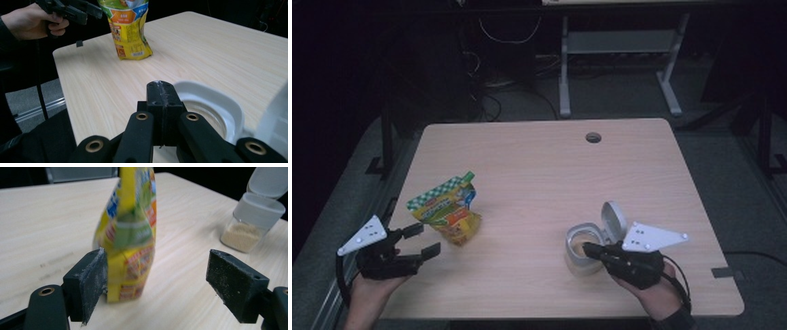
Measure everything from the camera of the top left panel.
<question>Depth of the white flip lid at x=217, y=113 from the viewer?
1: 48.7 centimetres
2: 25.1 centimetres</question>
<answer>2: 25.1 centimetres</answer>
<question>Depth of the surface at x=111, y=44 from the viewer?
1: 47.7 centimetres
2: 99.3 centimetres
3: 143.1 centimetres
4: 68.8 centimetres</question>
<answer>1: 47.7 centimetres</answer>
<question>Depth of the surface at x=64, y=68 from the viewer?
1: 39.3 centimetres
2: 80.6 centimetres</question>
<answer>1: 39.3 centimetres</answer>
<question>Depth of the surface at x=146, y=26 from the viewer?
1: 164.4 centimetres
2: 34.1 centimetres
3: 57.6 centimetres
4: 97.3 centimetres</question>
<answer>3: 57.6 centimetres</answer>
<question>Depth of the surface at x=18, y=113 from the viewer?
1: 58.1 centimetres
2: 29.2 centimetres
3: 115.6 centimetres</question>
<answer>3: 115.6 centimetres</answer>
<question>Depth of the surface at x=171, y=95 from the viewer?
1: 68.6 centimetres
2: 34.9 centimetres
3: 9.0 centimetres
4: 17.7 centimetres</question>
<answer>3: 9.0 centimetres</answer>
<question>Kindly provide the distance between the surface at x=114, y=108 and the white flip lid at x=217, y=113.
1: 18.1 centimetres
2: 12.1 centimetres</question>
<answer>1: 18.1 centimetres</answer>
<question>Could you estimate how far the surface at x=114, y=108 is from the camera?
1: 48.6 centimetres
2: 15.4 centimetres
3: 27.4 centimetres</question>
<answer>3: 27.4 centimetres</answer>
